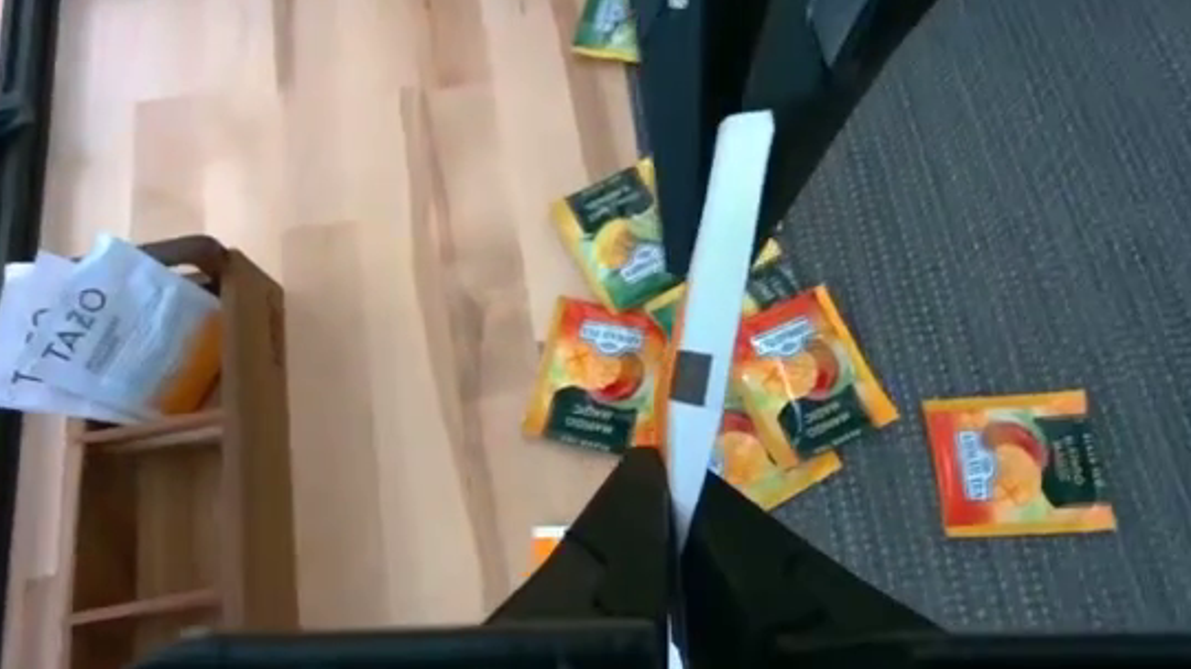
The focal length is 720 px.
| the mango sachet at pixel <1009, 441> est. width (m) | 0.076 |
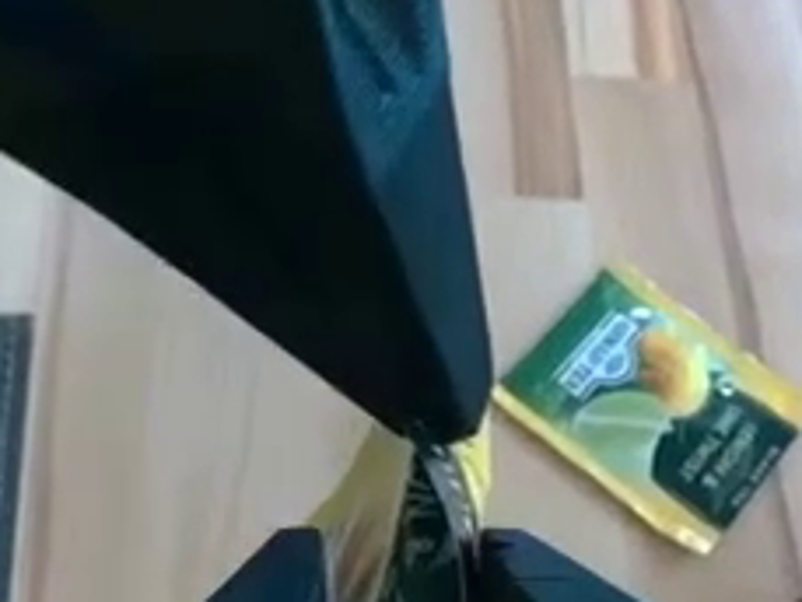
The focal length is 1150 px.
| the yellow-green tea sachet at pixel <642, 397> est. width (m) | 0.076 |
